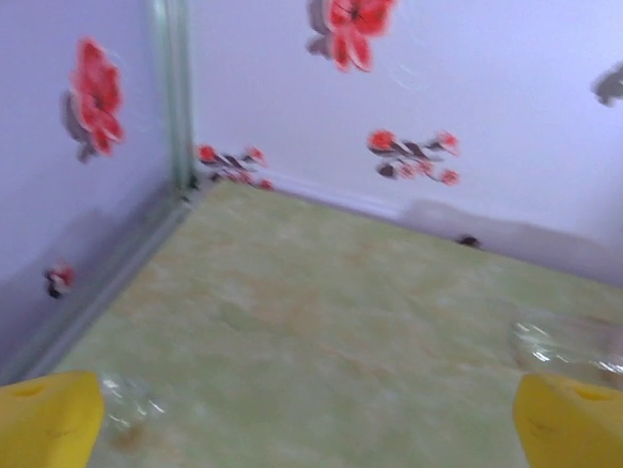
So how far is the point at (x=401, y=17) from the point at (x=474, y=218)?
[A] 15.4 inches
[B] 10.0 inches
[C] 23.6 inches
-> B
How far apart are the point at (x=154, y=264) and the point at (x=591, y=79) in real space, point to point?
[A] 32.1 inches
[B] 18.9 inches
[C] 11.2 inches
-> B
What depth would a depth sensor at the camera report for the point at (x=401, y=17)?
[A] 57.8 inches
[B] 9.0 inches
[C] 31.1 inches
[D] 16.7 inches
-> D
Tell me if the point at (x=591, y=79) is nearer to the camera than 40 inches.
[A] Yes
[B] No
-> A
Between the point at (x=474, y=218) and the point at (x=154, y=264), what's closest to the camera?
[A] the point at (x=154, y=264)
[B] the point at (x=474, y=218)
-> A
